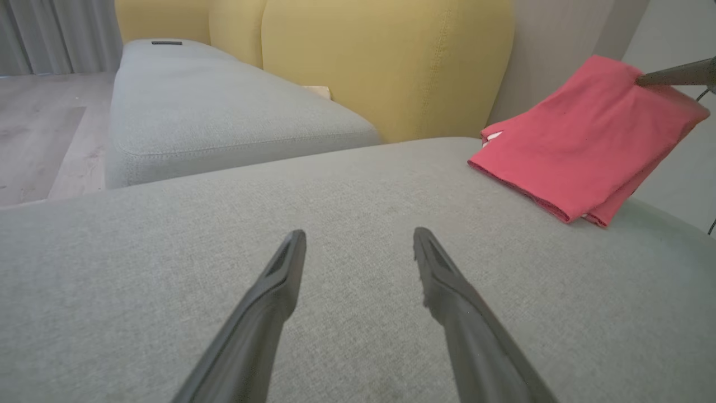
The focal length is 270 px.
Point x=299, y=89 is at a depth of 84 cm.
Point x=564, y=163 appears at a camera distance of 32 cm.
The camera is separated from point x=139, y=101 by 57 cm.
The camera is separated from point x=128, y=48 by 147 cm.
